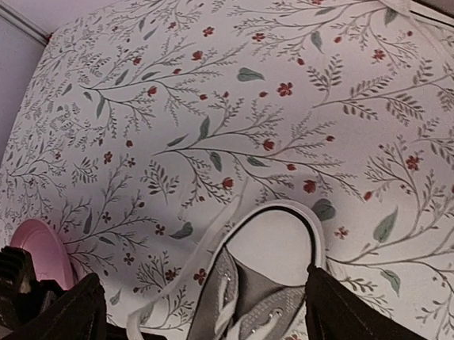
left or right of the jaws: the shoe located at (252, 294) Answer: Right
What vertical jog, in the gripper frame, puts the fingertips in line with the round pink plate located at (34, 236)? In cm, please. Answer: 19.4 cm down
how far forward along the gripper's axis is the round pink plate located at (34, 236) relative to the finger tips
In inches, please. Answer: About 8.2 in
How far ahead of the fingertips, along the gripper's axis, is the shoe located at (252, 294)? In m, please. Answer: About 0.047 m
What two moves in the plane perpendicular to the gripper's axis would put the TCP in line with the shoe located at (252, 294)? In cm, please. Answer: 3.4 cm to the right and 7.6 cm down
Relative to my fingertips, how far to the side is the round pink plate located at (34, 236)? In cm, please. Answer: 27.0 cm to the left
